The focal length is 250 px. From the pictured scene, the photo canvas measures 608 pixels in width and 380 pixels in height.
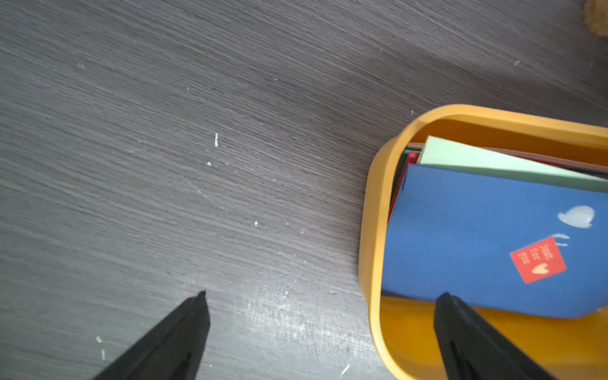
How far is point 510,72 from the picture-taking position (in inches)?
8.24

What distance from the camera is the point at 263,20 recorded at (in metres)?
0.186

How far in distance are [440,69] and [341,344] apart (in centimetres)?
23.3

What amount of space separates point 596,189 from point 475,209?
0.243 ft

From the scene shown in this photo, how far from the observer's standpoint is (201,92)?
0.186m

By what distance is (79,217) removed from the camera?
18.6 centimetres

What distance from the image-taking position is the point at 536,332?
0.193m

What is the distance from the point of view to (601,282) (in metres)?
0.173

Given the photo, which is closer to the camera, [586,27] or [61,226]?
[61,226]

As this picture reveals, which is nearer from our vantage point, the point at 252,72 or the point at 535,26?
the point at 252,72

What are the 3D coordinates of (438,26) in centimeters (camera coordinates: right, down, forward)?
(11.6, -13.2, 20.0)

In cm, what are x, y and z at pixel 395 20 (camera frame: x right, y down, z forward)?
(7.7, -13.3, 19.5)

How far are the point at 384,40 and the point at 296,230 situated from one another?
0.535 feet

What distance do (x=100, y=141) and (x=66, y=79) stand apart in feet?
0.152

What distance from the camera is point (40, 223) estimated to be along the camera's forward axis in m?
0.183

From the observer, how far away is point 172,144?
7.37 inches

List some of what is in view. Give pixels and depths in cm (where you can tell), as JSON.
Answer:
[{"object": "box", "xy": [372, 227]}, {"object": "navy envelope", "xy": [474, 251], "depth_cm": 16.2}]

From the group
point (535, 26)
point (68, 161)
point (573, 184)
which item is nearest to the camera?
point (573, 184)
